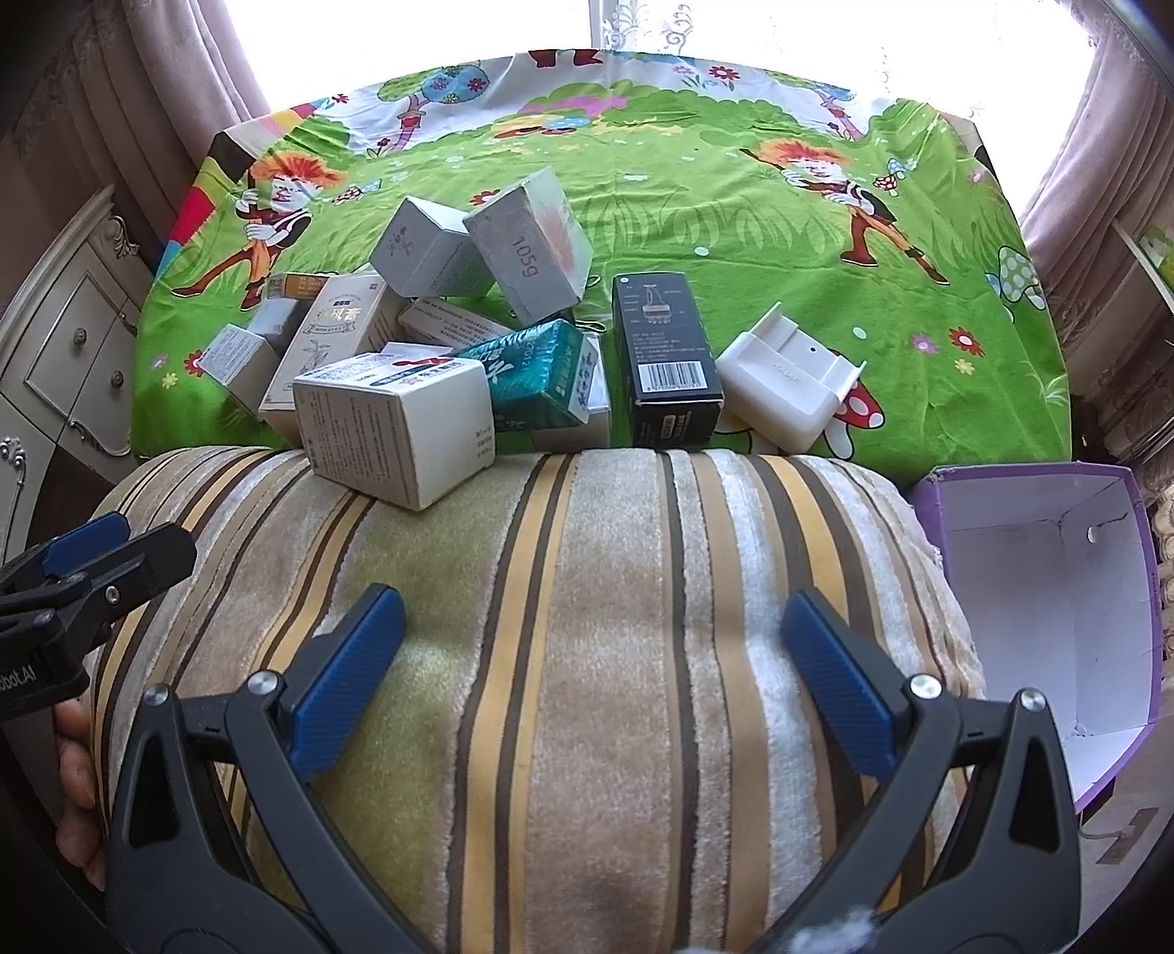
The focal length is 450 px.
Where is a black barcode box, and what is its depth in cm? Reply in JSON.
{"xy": [670, 376], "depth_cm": 18.6}
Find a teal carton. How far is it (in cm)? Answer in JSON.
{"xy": [540, 369], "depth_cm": 14.7}
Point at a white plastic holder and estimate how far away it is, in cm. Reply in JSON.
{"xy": [784, 382], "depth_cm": 20.0}
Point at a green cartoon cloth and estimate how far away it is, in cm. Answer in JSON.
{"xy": [768, 187], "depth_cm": 33.5}
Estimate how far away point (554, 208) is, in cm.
20.7
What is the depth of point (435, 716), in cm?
8.0
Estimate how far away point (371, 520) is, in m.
0.130
